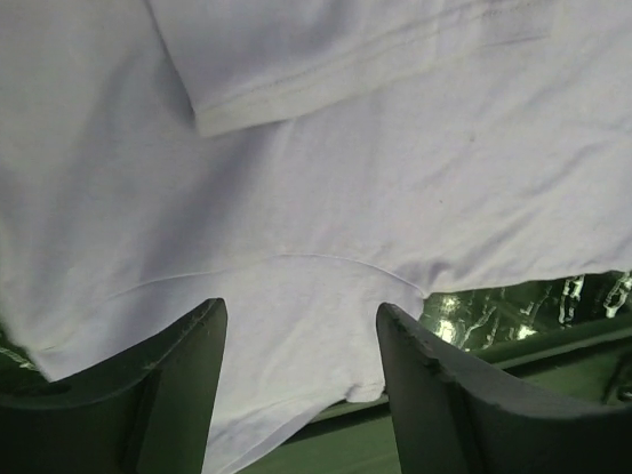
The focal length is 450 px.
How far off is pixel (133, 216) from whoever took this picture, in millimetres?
~187 mm
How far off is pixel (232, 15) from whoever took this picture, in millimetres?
~170 mm
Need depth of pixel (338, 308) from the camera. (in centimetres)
~25.7 cm
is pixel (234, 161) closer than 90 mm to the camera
no
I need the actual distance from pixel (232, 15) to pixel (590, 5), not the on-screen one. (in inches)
~7.4 in
